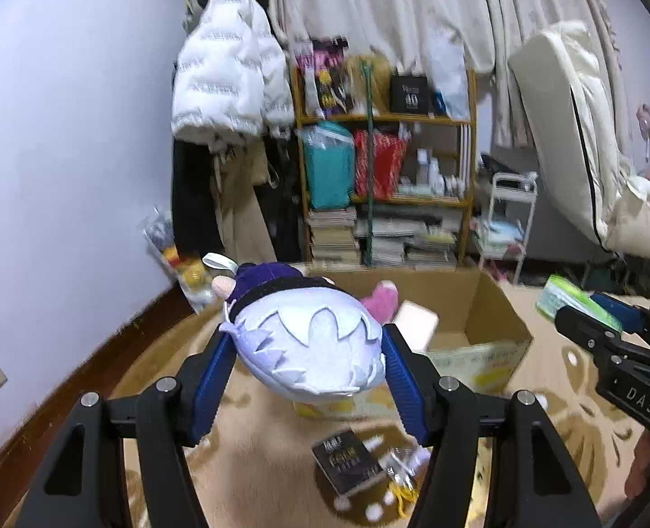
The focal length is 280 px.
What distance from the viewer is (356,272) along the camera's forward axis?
348 mm

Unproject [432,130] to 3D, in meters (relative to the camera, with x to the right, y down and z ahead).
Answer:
(0.515, -0.623, 1.141)

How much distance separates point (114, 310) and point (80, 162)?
0.599m

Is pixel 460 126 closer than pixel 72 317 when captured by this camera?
No

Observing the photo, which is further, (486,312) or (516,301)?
(516,301)

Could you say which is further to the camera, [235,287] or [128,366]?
[128,366]

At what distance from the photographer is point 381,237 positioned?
116.5cm

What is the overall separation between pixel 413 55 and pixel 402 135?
387mm

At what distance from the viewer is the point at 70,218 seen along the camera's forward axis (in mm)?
653

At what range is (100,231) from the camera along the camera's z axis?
78.4cm

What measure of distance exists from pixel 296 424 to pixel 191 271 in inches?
37.34

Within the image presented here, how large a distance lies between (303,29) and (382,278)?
1.236m

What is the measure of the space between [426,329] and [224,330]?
28.1 centimetres

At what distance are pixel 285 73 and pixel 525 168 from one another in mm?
1148

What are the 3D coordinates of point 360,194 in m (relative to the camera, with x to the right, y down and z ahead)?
(0.142, -0.275, 1.082)

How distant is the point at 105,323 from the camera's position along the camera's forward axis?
0.839 m

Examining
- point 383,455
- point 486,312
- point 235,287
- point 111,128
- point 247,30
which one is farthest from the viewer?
point 111,128

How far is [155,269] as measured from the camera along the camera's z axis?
42.25 inches

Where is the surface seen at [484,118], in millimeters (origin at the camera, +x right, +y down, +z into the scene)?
(778, -682, 1047)

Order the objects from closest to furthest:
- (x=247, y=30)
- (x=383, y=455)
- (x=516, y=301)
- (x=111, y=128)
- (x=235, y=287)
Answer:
(x=235, y=287), (x=383, y=455), (x=516, y=301), (x=247, y=30), (x=111, y=128)

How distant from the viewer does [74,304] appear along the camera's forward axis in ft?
2.291

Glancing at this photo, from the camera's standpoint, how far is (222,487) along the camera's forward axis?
0.663 feet

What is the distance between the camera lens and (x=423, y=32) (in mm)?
827
